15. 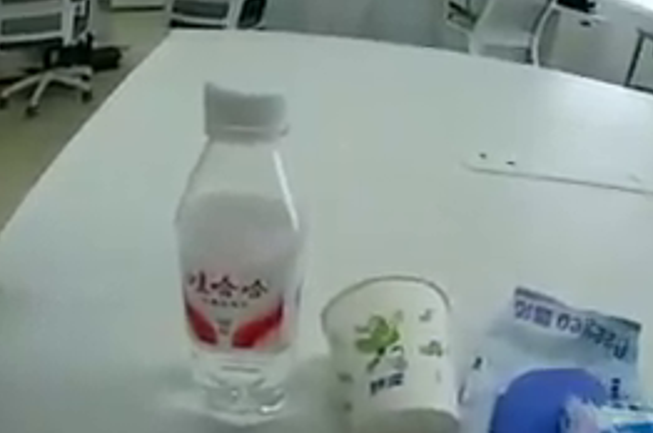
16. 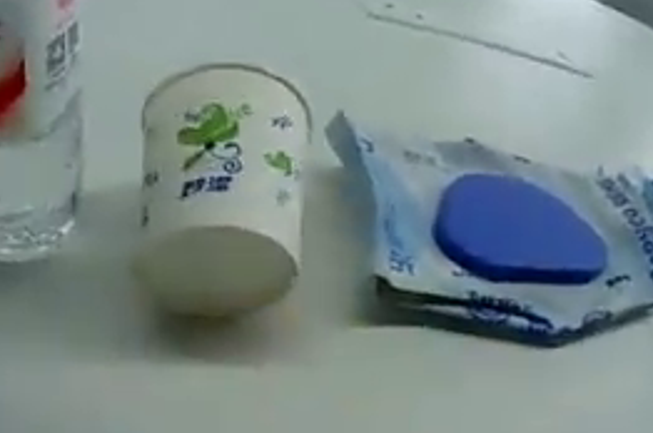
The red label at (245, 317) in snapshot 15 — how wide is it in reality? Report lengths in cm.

4.5

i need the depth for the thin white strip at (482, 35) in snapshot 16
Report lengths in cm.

51.3

